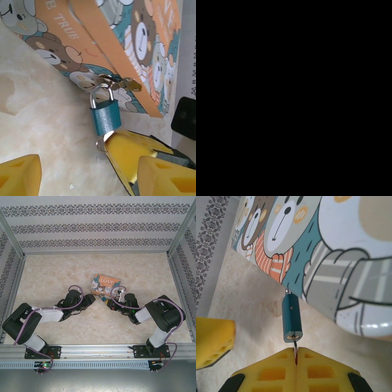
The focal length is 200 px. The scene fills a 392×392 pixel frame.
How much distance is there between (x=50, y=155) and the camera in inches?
6.68

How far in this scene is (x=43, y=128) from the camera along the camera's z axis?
16.0cm

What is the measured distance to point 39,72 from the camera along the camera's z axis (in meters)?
0.152

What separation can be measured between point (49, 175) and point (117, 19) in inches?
5.43

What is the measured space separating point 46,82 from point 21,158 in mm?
85

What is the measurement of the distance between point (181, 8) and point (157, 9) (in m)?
0.558

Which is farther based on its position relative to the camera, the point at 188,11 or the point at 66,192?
the point at 188,11

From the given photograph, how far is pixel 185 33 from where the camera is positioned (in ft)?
2.272

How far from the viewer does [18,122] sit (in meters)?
0.139

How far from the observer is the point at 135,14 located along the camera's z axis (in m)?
0.122

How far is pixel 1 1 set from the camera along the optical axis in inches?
4.69

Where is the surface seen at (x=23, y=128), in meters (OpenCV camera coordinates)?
(-0.055, 0.022, 0.143)

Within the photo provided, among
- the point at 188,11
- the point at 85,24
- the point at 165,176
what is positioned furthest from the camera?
the point at 188,11

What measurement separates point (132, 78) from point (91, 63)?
0.102ft

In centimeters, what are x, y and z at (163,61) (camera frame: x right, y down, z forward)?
(6.0, -3.4, 18.4)

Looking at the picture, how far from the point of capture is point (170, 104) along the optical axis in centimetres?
56.5

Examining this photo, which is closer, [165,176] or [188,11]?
[165,176]

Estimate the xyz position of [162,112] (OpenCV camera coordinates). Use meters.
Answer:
(0.062, 0.014, 0.195)

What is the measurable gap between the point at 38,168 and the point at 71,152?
10.7 cm

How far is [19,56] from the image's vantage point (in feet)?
0.445

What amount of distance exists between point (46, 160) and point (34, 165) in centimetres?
8.8

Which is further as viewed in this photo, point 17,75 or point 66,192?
point 66,192

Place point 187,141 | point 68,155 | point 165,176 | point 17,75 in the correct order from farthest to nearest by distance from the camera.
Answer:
point 187,141
point 68,155
point 17,75
point 165,176
